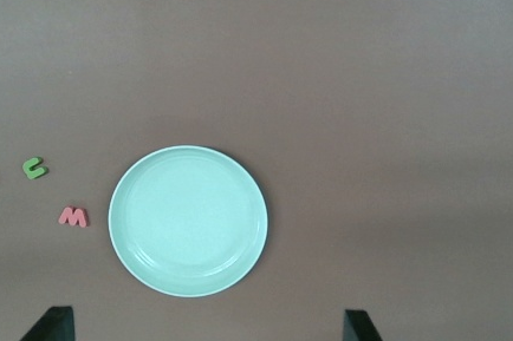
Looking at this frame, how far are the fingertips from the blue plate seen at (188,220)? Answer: 43.1 cm
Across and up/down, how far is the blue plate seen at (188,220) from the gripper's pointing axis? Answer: left by 5.5 cm, then down by 7.4 cm
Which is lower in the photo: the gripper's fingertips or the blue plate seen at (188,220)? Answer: the gripper's fingertips
